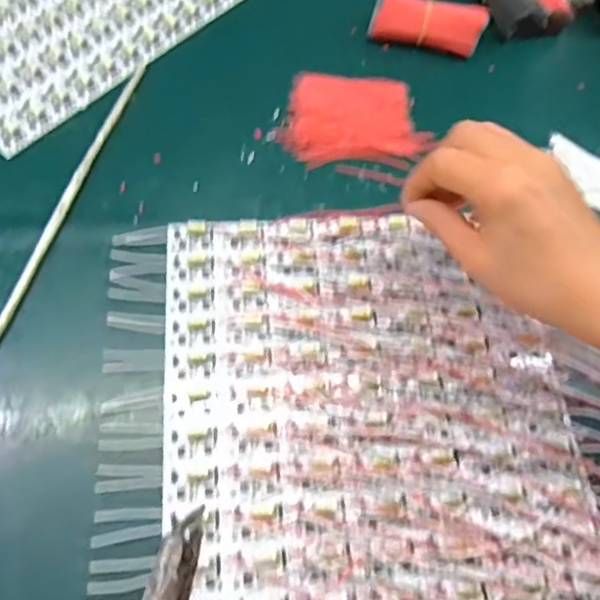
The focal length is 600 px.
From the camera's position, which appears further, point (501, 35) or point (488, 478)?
point (501, 35)

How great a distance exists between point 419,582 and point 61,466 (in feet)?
0.666

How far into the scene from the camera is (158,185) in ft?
1.376

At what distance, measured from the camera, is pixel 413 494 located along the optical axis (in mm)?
350

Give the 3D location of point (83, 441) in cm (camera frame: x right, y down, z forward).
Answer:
(-12.2, 7.9, 34.4)

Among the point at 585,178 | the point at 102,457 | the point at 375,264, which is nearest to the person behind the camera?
the point at 102,457

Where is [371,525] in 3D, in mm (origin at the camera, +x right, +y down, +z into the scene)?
(39, 122, 343)

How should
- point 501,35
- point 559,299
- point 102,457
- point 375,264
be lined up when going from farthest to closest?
point 501,35
point 375,264
point 102,457
point 559,299

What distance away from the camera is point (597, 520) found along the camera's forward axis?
1.158 ft

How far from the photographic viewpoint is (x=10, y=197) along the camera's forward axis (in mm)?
409

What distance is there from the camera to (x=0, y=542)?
12.86 inches

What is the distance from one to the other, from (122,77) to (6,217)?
0.469 ft

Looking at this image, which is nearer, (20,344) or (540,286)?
(540,286)

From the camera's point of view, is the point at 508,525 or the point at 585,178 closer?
the point at 508,525

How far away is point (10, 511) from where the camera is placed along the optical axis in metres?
0.333

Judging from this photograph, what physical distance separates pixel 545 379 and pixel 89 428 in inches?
10.81

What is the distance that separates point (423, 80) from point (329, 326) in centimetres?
23.3

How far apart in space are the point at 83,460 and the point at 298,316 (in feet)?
0.493

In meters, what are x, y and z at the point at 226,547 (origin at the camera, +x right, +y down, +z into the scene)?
(-0.040, 0.131, 0.333)

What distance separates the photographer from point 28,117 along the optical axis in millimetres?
429

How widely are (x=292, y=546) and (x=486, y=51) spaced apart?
413 millimetres

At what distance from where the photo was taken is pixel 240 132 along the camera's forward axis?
0.445 m

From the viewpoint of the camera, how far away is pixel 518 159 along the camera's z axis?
295mm
